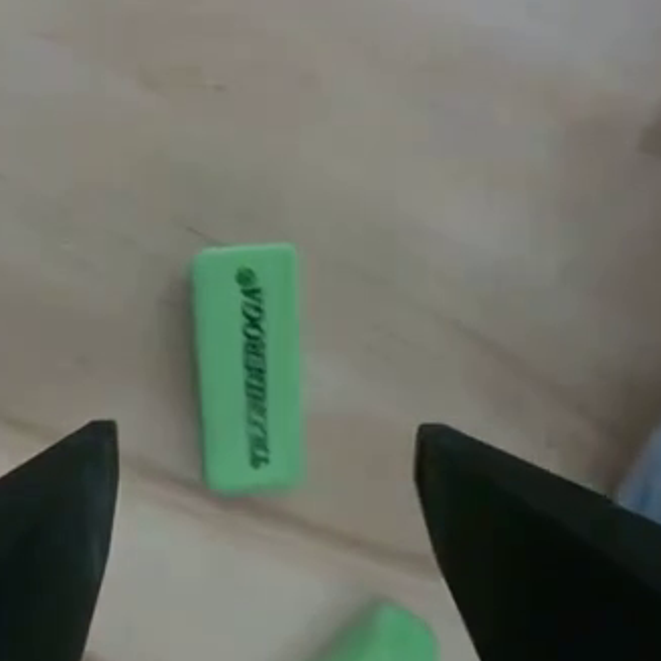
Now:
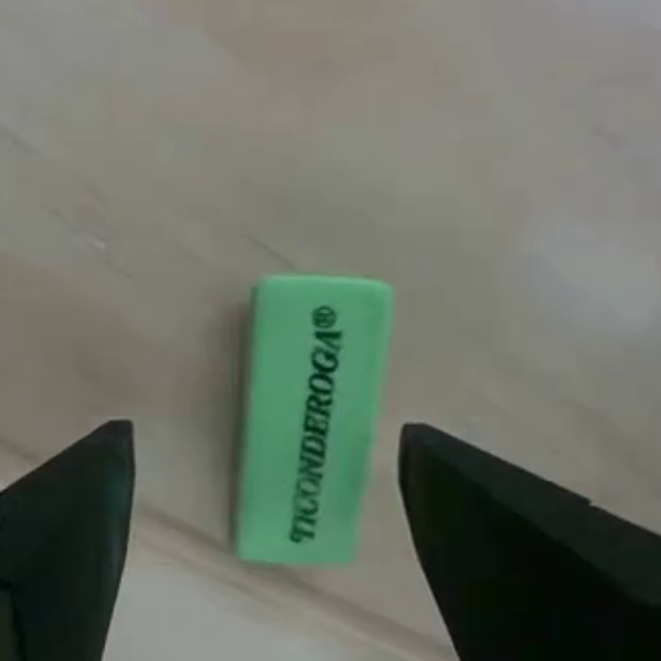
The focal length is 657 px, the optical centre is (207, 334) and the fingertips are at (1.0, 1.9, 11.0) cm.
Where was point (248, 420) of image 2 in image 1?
[199, 368]
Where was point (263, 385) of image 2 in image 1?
[208, 341]
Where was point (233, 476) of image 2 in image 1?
[196, 421]
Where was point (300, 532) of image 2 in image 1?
[257, 459]
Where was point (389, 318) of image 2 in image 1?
[297, 271]
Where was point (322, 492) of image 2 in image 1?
[268, 421]
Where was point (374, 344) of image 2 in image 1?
[289, 294]
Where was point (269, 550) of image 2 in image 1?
[236, 478]
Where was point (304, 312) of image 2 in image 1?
[230, 276]
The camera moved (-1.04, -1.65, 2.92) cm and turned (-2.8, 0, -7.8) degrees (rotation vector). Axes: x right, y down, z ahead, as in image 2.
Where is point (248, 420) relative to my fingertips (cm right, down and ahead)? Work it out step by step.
Same point in image 1: (199, 368)
Lens distortion: small
Corrected for the turn = (199, 368) rotated by (2.8, 0, 7.8) degrees = (197, 335)
Shift in y = 335 − 420 = -85 px
Pixels from centre = 335 − 334 = 1 px
Depth = (focal length × move down − pixels from centre × move ahead) ÷ shift = (657 × (-1.65) − 1 × 2.92) ÷ (-85) = (-1084.05 − 2.92) ÷ (-85) = -1086.97 ÷ (-85) = 12.8 cm
Right of the camera = (x − centre x) × depth ÷ focal length = (248 − 207) × 12.8 ÷ 657 = 0.8 cm
Down from the camera = (y − centre y) × depth ÷ focal length = (420 − 334) × 12.8 ÷ 657 = 1.7 cm
Offset = (right, down, depth) − fingertips = (0.8, 1.7, 12.8) − (1.0, 1.9, 11.0) = (-0.2, -0.2, 1.8) cm
Is that point where the fingertips would close? no
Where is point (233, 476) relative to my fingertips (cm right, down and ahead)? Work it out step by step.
Same point in image 1: (196, 421)
Lens distortion: small
Corrected for the turn = (196, 421) rotated by (2.8, 0, 7.8) degrees = (187, 386)
Shift in y = 386 − 476 = -90 px
Pixels from centre = 386 − 334 = 52 px
Depth = (focal length × move down − pixels from centre × move ahead) ÷ shift = (657 × (-1.65) − 52 × 2.92) ÷ (-90) = (-1084.05 − 151.84) ÷ (-90) = -1235.89 ÷ (-90) = 13.7 cm
Right of the camera = (x − centre x) × depth ÷ focal length = (233 − 207) × 13.7 ÷ 657 = 0.5 cm
Down from the camera = (y − centre y) × depth ÷ focal length = (476 − 334) × 13.7 ÷ 657 = 3.0 cm
Offset = (right, down, depth) − fingertips = (0.5, 3.0, 13.7) − (1.0, 1.9, 11.0) = (-0.5, 1.1, 2.7) cm
Is that point where the fingertips would close? no
